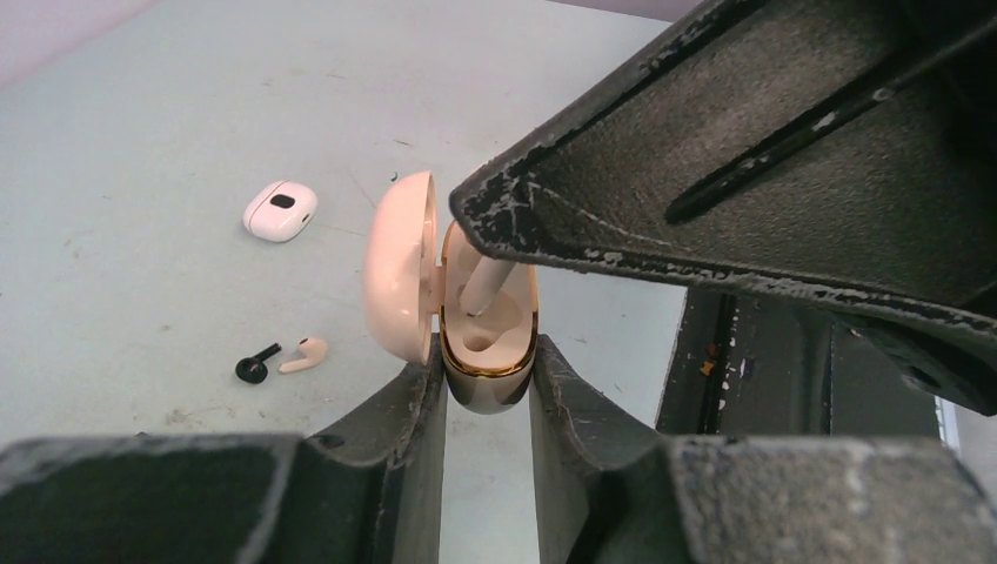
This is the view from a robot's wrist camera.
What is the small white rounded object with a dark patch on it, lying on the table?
It looks like a closed earbud case.
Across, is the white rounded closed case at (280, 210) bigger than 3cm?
yes
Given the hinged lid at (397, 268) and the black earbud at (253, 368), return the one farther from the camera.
the black earbud
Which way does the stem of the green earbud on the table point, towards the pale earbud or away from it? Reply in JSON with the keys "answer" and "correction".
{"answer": "towards the pale earbud", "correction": "the earbud is black, not green"}
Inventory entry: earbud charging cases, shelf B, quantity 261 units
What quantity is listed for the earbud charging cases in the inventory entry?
261 units
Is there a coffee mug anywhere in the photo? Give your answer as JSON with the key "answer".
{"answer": "no"}
